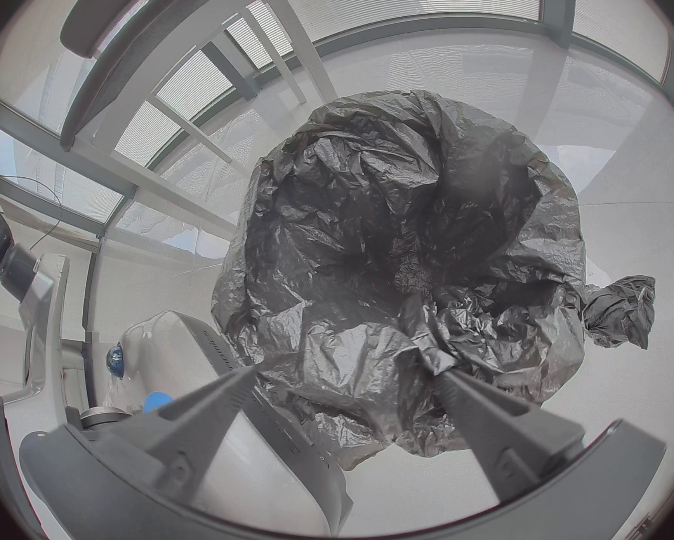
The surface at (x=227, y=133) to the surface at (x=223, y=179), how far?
284 mm.
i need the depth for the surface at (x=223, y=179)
599 mm.
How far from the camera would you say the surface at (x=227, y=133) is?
680 mm.
